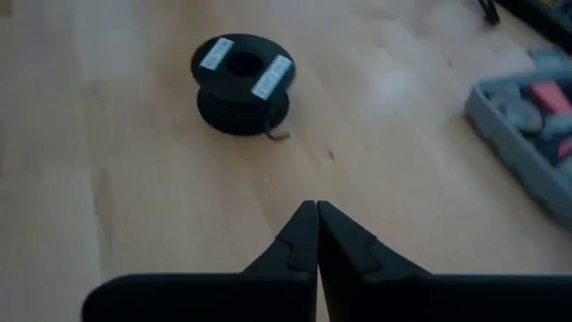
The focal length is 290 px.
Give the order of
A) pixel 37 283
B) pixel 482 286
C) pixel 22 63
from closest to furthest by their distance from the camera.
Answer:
pixel 482 286, pixel 37 283, pixel 22 63

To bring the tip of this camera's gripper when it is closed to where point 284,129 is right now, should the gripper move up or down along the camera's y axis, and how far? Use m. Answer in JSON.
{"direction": "up", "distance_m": 0.042}

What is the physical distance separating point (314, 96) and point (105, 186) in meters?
0.156

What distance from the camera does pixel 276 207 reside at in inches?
6.85

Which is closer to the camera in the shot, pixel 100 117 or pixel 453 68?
pixel 100 117

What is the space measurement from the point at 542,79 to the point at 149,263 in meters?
0.332

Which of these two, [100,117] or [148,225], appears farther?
[100,117]

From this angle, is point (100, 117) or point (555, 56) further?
point (555, 56)

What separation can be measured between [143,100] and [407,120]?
0.649 feet

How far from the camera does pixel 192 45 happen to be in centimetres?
24.6

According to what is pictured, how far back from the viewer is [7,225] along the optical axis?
0.485 ft

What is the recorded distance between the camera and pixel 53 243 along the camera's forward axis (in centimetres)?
14.6

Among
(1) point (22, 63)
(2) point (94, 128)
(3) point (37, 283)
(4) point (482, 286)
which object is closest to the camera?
(4) point (482, 286)

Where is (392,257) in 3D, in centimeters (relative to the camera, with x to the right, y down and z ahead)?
(2.3, 2.1, 6.4)

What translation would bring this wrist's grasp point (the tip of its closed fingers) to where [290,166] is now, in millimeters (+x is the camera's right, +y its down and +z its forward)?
(-9, -16, 82)

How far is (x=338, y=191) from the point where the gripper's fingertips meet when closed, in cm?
7.9

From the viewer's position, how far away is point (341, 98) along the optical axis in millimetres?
234

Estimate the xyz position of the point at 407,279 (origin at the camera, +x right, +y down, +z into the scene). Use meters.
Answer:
(0.017, 0.017, 0.042)

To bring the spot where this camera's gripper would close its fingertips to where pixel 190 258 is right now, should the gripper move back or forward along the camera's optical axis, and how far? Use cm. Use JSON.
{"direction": "forward", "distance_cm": 4.2}

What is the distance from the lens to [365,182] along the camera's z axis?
0.630 feet

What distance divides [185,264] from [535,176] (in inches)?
8.98

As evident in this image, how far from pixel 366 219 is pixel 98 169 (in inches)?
6.43

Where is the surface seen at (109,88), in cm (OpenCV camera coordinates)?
(-12.9, -5.4, 20.8)

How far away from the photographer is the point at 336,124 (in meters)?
0.217

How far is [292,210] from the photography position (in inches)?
6.86

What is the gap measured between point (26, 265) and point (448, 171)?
253 mm

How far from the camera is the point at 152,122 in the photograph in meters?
0.196
